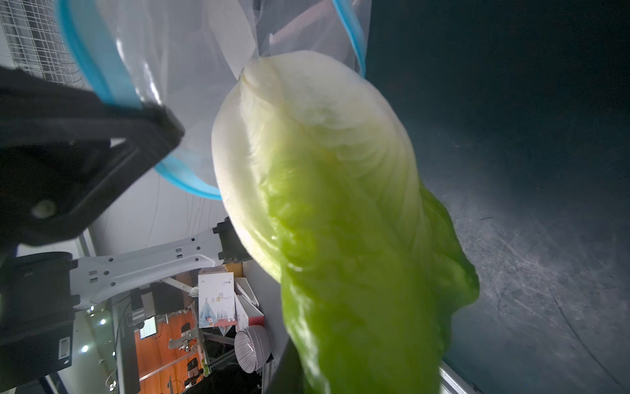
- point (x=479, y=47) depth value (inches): 7.5
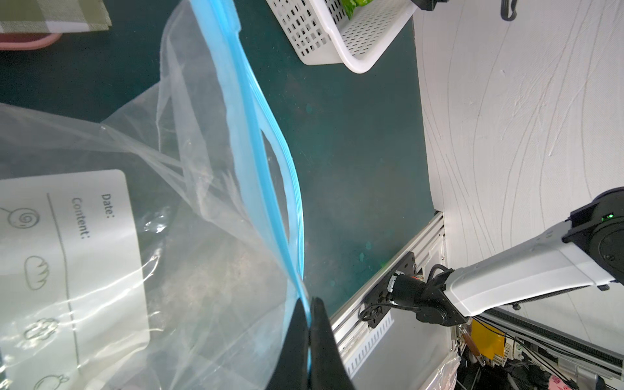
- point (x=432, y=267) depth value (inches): 24.8
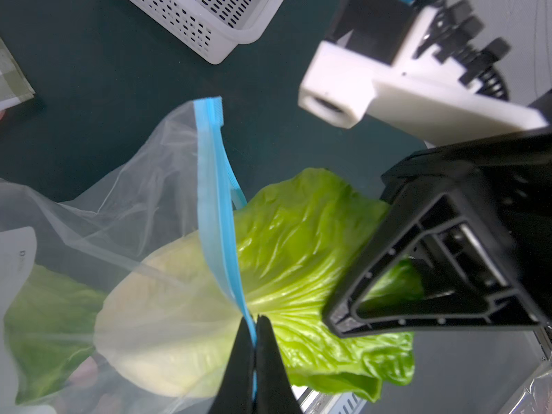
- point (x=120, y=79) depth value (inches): 10.8
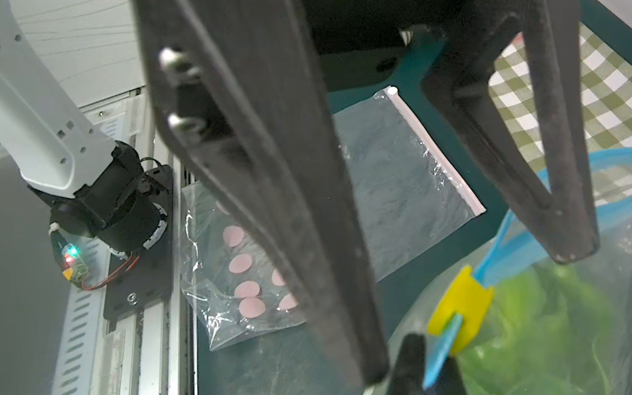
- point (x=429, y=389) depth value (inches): 3.1
